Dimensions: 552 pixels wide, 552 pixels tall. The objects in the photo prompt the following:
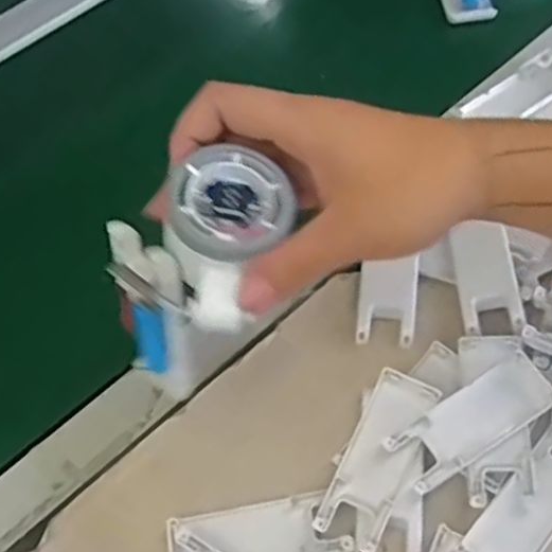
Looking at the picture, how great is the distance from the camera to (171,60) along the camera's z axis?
742mm

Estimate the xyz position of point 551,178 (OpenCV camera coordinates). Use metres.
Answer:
(0.125, -0.044, 0.322)

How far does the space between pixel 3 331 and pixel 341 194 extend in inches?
20.60

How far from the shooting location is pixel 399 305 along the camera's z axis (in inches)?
18.74

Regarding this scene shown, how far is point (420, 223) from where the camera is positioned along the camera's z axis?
33.3 centimetres

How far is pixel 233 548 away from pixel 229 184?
216 millimetres

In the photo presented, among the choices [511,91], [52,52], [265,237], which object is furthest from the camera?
[52,52]

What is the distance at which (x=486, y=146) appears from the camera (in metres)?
0.331

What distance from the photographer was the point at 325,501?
406mm

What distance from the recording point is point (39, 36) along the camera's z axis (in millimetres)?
707

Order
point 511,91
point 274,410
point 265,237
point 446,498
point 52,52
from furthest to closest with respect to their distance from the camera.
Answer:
point 52,52, point 511,91, point 274,410, point 446,498, point 265,237

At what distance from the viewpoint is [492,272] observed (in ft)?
1.547

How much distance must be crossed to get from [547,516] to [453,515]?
0.176 feet

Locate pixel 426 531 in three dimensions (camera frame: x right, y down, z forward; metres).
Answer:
(0.087, 0.149, 0.406)

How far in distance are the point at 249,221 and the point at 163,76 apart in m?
0.463

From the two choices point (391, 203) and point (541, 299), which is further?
point (541, 299)

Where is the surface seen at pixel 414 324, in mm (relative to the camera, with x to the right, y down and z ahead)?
(92, 32, 471)

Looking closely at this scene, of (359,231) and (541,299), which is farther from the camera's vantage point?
(541,299)

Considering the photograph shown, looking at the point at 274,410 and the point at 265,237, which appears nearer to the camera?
the point at 265,237

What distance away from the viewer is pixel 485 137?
333 mm

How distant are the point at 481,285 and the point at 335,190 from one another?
0.593 feet

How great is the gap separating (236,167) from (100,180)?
47.1cm

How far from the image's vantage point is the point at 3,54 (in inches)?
27.56
